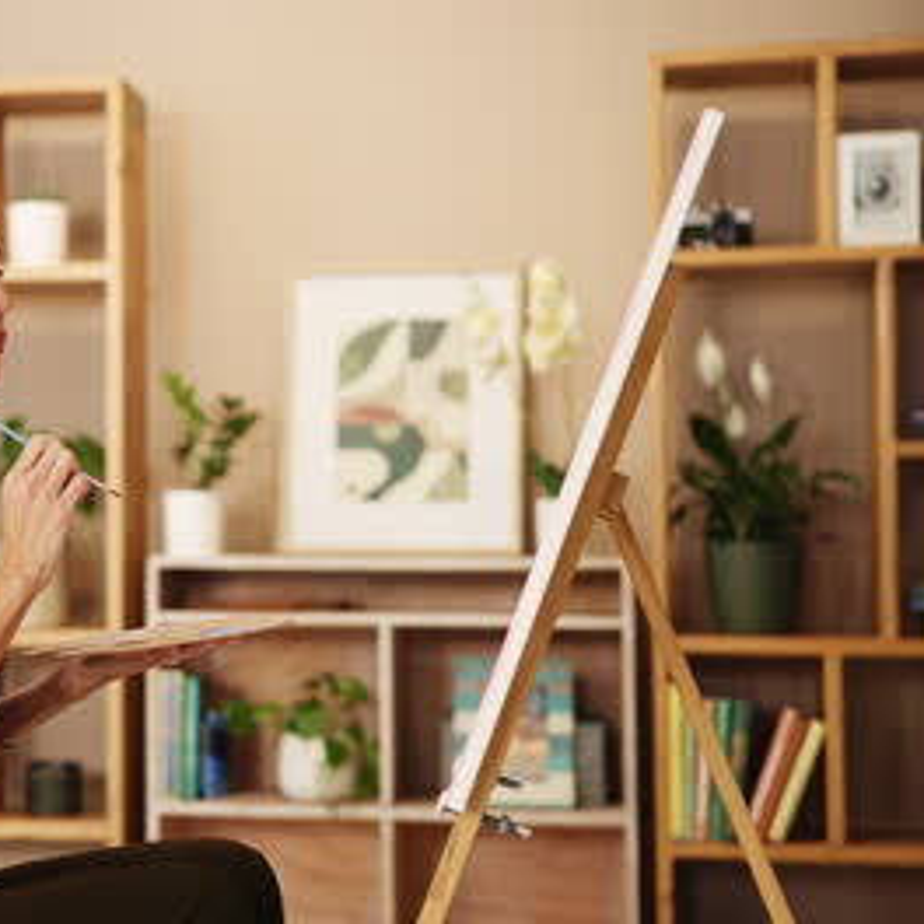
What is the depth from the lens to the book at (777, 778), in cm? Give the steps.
Opposite edges: (798, 708), (756, 828)
Physical span across the line of sight: about 25.8 cm
Span in pixels = sqrt((798 - 756)^2 + (828 - 708)^2) = 127 px
Focal length: about 2010 px
Distance from the camera = focal length * physical span / span in pixels = 2010 * 25.8 / 127 = 408.3 cm
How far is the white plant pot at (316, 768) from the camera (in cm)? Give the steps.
Opposite edges: (275, 767), (356, 767)
Physical span across the line of sight: about 16.9 cm
Span in pixels = 356 - 275 = 81 px
Distance from the camera = focal length * physical span / span in pixels = 2010 * 16.9 / 81 = 419.4 cm
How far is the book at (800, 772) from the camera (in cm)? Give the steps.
Opposite edges: (821, 720), (775, 842)
Physical span across the line of sight: about 26.4 cm
Span in pixels = sqrt((821 - 775)^2 + (842 - 720)^2) = 130 px
Distance from the camera = focal length * physical span / span in pixels = 2010 * 26.4 / 130 = 408.2 cm
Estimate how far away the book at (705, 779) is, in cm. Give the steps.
Opposite edges: (708, 700), (706, 840)
Physical span across the line of sight: about 28.5 cm
Span in pixels = sqrt((708 - 706)^2 + (840 - 700)^2) = 140 px
Distance from the camera = focal length * physical span / span in pixels = 2010 * 28.5 / 140 = 409.2 cm
